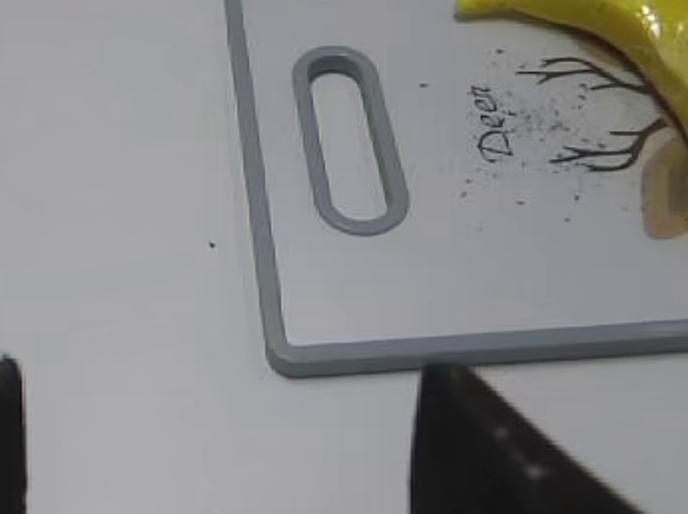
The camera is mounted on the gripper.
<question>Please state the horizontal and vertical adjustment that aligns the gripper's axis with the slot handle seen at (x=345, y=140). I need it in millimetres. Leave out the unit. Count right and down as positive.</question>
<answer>(60, 66)</answer>
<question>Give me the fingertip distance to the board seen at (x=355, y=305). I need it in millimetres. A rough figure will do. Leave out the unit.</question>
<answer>269</answer>
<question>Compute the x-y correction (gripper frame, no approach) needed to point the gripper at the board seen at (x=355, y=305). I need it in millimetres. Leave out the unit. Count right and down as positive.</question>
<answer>(56, 109)</answer>
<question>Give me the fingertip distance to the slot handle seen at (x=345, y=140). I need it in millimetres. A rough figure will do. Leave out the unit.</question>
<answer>328</answer>
